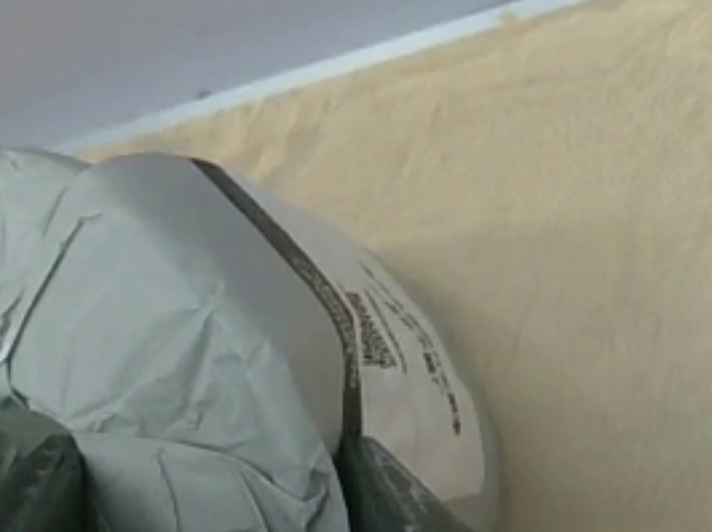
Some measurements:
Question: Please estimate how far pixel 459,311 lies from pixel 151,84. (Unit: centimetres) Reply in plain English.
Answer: Best guess: 10.9 cm.

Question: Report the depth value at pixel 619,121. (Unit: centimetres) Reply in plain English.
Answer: Pixel 619,121 sits about 23.3 cm away.

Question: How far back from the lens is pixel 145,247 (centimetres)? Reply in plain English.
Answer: Looks like 13.2 cm.

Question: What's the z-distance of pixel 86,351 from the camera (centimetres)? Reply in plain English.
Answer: Around 13.1 cm.

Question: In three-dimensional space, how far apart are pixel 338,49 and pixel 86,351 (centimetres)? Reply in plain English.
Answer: Approximately 15.4 cm.

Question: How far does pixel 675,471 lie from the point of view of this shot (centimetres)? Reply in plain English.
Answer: Looks like 21.1 cm.

